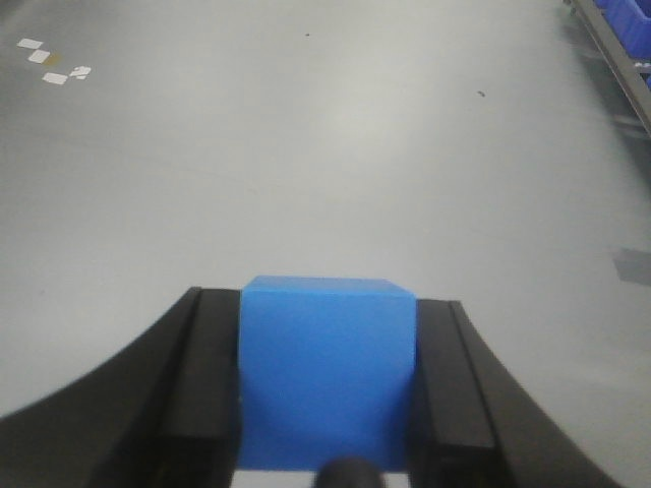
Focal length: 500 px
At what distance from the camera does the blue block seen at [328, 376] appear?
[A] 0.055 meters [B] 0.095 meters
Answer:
B
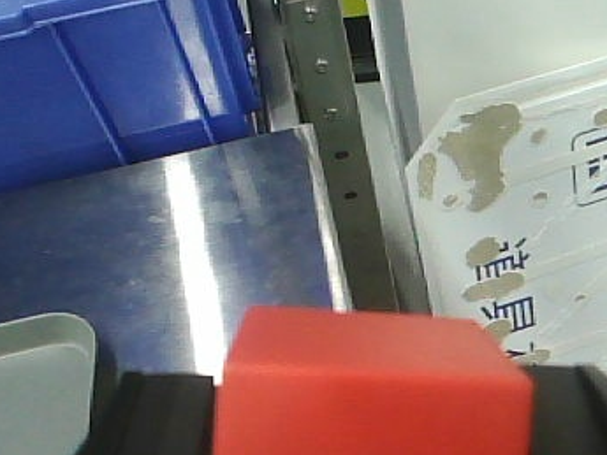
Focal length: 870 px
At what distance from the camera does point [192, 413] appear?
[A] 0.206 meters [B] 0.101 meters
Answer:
B
